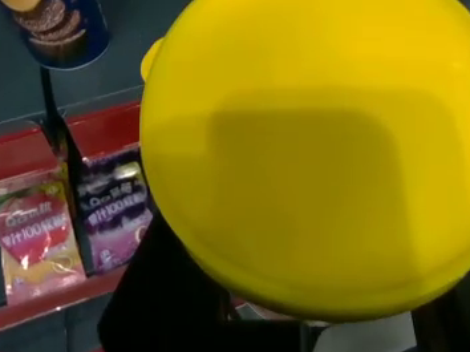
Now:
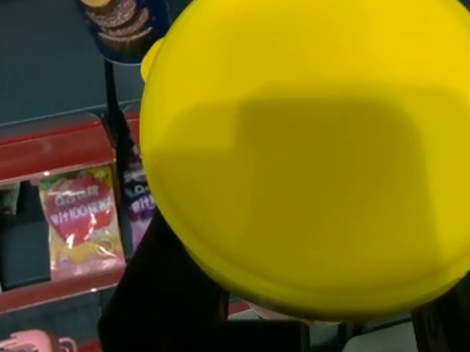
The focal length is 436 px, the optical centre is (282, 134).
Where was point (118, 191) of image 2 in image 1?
[73, 206]
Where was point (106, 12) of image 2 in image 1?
[35, 16]
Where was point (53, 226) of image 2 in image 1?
[6, 248]
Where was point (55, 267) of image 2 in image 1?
[10, 291]
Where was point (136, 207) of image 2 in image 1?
[93, 220]
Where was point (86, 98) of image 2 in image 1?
[23, 106]
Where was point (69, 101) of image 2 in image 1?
[5, 110]
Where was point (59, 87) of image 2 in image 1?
out of view
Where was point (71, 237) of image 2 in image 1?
[25, 257]
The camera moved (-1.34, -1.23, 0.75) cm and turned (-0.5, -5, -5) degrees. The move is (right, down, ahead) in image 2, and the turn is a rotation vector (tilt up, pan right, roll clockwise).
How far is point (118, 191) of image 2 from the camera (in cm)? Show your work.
Same point in image 1: (73, 206)
Lens distortion: small
Corrected for the turn = (73, 206) rotated by (0.5, 5, 5) degrees = (113, 183)
Shift in y = 183 - 191 = -8 px, too small to triangulate
Depth ~ 71.4 cm
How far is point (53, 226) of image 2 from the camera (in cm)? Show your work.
Same point in image 1: (6, 248)
Lens distortion: too large to triangulate
Depth ~ 67.5 cm
